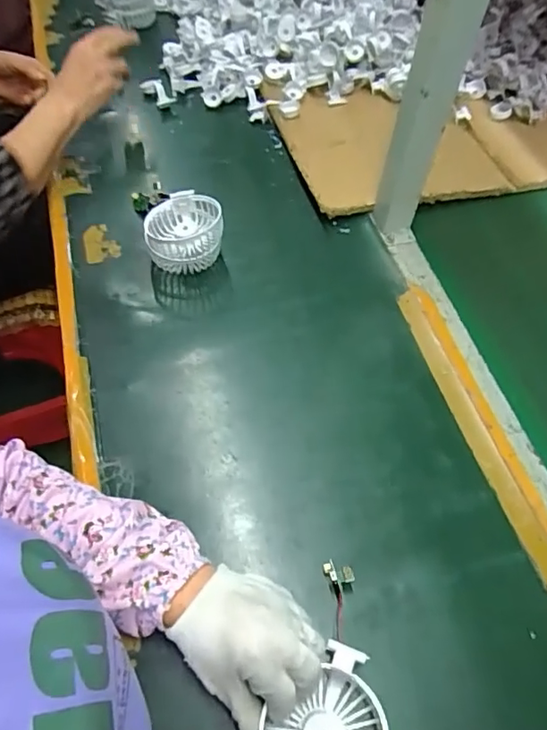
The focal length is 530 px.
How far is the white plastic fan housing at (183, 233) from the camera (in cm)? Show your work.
Endpoints: (182, 191), (182, 275)
True size ≈ 10.1 cm
Size in pixels = 275 − 191 = 84 px
Distance = focal length × true size ÷ size in pixels = 530 × 10.1 ÷ 84 = 63.7 cm
